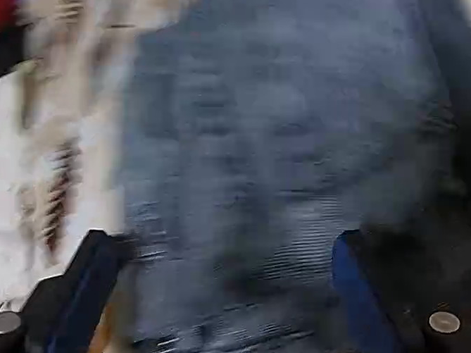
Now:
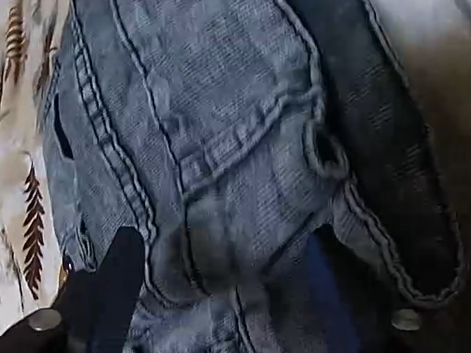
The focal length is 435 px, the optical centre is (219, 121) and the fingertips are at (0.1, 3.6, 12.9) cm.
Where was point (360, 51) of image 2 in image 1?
out of view
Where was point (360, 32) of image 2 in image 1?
out of view
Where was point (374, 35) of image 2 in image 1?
out of view
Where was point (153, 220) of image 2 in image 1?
[251, 207]
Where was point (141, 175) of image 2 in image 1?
[256, 169]
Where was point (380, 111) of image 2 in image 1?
out of view
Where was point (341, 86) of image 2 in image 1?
[462, 128]
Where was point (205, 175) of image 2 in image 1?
[325, 179]
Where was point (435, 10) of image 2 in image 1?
out of view
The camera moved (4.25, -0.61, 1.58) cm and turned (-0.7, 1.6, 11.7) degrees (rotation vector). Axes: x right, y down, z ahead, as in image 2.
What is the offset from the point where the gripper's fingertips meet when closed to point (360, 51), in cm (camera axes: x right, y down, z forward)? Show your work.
Match in image 1: out of view, so can't triangulate
Estimated depth ≈ 11.6 cm
Right of the camera ≈ 4.0 cm
Down from the camera ≈ -2.0 cm
From the fingertips = (right, down, depth) - fingertips = (4.0, -2.0, 11.6) - (0.1, 3.6, 12.9) = (3.9, -5.6, -1.3) cm
Between the fingers? no
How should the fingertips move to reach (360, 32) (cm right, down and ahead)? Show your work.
Match in image 1: out of view, so can't triangulate
Estimated depth ≈ 11.7 cm
Right of the camera ≈ 4.0 cm
Down from the camera ≈ -2.5 cm
From the fingertips = (right, down, depth) - fingertips = (4.0, -2.5, 11.7) - (0.1, 3.6, 12.9) = (3.9, -6.1, -1.2) cm
Between the fingers? no
